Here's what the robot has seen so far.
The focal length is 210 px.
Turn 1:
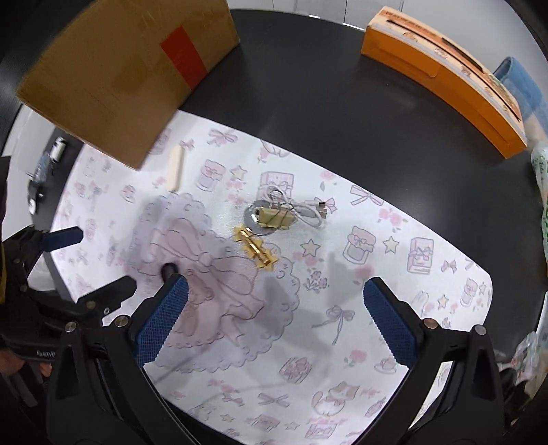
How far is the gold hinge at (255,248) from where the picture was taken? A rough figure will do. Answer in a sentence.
The range from the camera to the gold hinge at (255,248) is 22 cm.
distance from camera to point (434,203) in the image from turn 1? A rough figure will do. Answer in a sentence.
The camera is separated from point (434,203) in the image from turn 1 by 21 cm.
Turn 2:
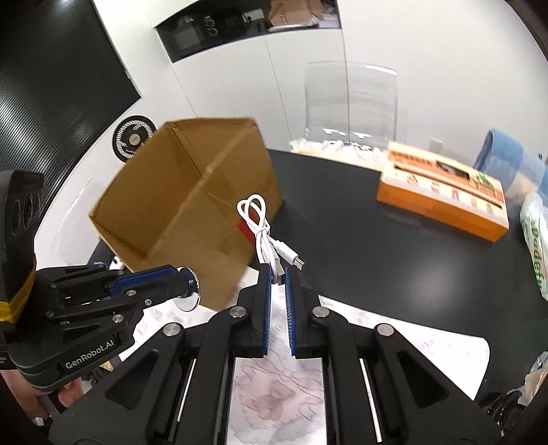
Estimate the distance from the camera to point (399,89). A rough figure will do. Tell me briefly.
Along the camera's viewing axis, point (399,89) is 80 cm out.
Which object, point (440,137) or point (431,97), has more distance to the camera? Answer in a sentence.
Ranking point (440,137) and point (431,97) by depth, the farther comes out as point (440,137).
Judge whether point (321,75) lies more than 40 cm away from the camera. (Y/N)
Y.
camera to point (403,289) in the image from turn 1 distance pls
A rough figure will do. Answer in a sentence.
The depth of point (403,289) in the image from turn 1 is 20 cm.
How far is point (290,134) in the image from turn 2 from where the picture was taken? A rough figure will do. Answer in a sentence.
The camera sees point (290,134) in the image from turn 2 at a depth of 143 cm.
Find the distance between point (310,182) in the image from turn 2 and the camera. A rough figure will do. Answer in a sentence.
The range from the camera to point (310,182) in the image from turn 2 is 50 cm.
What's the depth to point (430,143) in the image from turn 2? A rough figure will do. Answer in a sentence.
Point (430,143) in the image from turn 2 appears at a camera distance of 94 cm.
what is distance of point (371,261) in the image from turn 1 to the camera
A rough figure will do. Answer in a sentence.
Relative to the camera, point (371,261) in the image from turn 1 sits at a depth of 21 cm.
